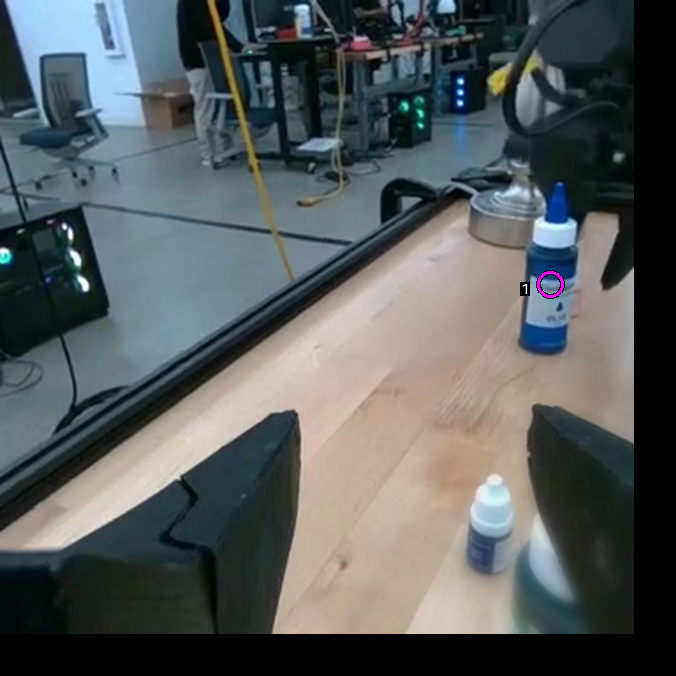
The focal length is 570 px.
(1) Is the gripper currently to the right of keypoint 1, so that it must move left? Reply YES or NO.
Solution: NO
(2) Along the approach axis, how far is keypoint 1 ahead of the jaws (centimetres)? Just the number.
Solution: 27.5
